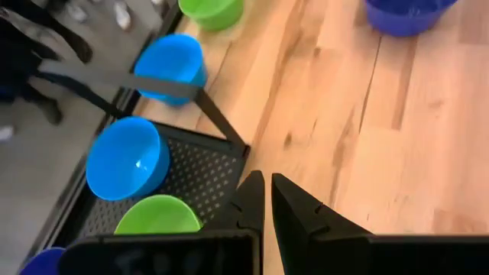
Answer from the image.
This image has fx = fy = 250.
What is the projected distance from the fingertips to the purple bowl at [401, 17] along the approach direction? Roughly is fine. 24 centimeters.
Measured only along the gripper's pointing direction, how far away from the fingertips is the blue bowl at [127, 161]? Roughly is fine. 25 centimeters.
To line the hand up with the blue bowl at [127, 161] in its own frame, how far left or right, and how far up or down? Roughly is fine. 20 centimeters left, 11 centimeters down.
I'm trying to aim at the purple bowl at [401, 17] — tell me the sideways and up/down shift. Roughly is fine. 18 centimeters right, 9 centimeters up.
